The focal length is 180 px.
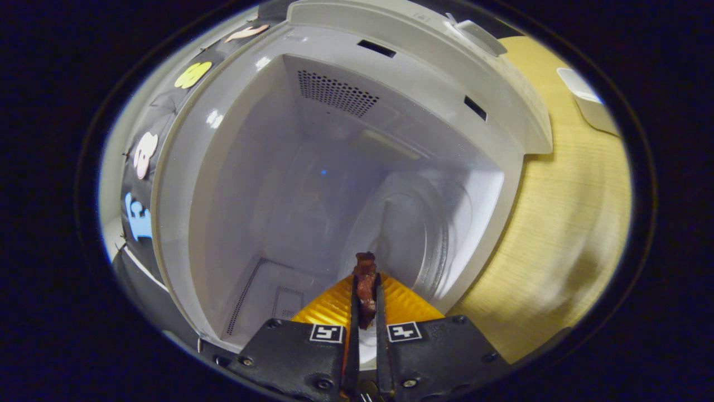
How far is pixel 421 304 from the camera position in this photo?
0.296 feet

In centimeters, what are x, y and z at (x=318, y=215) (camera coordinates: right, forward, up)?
(-8.2, 34.8, -2.0)

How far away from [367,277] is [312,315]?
6.0 cm

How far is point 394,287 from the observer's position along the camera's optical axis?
11.7 cm

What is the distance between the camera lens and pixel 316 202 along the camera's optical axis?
340 mm

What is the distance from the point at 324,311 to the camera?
8.1 cm

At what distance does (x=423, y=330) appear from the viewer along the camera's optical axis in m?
0.059

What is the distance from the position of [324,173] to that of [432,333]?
1.040 feet

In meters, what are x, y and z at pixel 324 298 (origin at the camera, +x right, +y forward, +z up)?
(-0.022, 0.096, -0.066)

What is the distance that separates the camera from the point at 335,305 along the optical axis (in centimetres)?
9.0

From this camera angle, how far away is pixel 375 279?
0.417 feet

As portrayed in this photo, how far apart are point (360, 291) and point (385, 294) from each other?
0.057 ft

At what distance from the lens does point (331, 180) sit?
330mm

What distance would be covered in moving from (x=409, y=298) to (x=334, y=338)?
6.1 centimetres

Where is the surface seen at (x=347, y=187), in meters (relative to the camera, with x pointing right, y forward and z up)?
(-0.022, 0.339, 0.041)

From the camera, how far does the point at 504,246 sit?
13.2cm

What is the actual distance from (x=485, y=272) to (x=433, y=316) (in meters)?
0.115

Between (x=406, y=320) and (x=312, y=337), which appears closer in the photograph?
(x=312, y=337)
